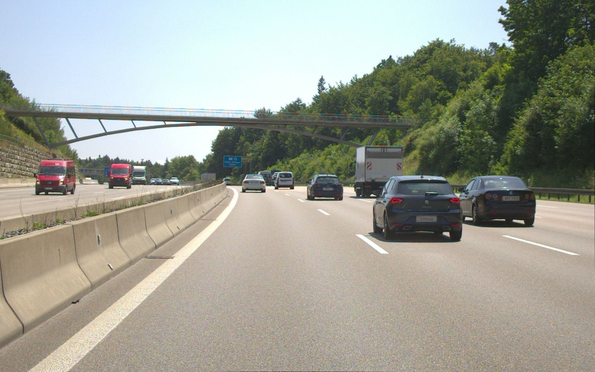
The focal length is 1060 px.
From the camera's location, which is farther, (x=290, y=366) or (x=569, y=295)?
(x=569, y=295)

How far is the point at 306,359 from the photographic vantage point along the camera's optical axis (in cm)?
855

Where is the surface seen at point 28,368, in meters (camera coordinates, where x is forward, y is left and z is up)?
(8.08, 2.03, -1.41)

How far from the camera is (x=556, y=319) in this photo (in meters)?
11.1

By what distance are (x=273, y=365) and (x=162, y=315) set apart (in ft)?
10.1

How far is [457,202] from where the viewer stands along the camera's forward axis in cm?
2182

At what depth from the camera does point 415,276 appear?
1550cm

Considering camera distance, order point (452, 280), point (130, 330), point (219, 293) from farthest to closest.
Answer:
point (452, 280)
point (219, 293)
point (130, 330)

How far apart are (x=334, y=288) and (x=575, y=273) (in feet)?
14.0

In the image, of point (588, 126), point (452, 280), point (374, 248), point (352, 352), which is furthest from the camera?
point (588, 126)

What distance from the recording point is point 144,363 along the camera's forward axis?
8301 millimetres

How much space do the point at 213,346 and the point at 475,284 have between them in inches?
239

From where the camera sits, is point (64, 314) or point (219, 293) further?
point (219, 293)

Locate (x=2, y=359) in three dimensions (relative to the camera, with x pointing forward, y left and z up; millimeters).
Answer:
(8520, 2348, -1410)

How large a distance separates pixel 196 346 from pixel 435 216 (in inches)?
511

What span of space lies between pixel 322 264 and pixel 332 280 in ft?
7.91

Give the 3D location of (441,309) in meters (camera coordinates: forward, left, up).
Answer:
(11.82, -1.62, -1.40)

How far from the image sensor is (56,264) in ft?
37.9

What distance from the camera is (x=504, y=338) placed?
974 centimetres

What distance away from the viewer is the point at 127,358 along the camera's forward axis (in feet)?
28.3

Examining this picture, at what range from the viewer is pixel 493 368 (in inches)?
325

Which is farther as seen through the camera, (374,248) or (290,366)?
(374,248)

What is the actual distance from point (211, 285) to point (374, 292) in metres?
2.21
